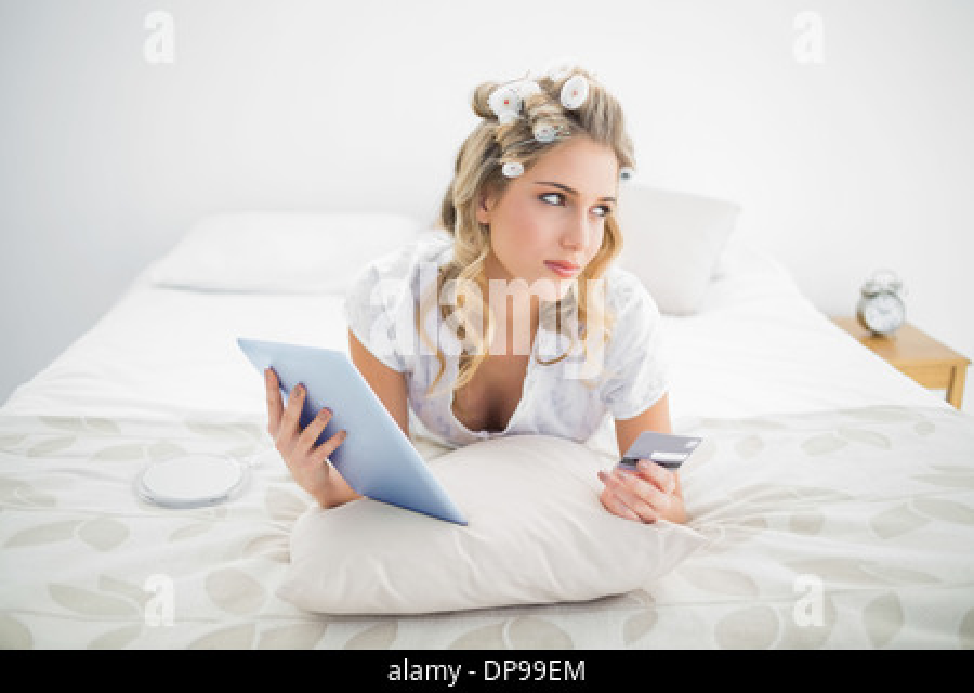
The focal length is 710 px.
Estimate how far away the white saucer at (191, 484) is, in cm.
111.1
